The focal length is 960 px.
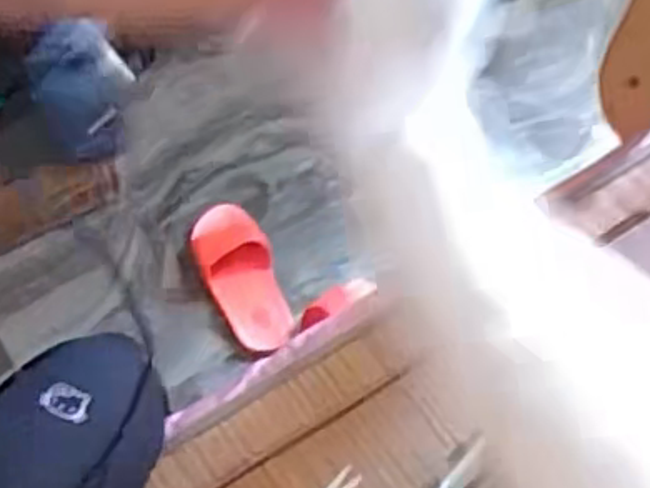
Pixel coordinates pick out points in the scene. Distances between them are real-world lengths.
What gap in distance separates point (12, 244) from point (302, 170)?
415 mm

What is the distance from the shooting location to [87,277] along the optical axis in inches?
50.59

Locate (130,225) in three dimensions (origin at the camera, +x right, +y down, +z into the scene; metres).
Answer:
(-0.272, -0.025, 1.317)

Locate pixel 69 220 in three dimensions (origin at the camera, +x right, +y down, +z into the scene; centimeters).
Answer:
(-35.7, -3.2, 130.6)

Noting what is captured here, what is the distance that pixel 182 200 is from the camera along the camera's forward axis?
54.83 inches

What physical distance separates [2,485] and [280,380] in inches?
9.53

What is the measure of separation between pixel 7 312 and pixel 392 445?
0.70 m

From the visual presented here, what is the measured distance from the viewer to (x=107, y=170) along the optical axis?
1.34m

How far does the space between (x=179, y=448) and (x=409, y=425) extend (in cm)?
18.0

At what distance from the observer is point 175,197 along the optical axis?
1400 mm

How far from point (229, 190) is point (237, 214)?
79 millimetres

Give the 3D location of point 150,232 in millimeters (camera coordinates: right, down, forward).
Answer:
(-253, -17, 1366)

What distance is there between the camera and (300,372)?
0.77 metres

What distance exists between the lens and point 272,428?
0.74 m

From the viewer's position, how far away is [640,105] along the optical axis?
39.15 inches

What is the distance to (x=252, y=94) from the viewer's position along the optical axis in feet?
4.70

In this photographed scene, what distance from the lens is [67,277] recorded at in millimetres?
1284
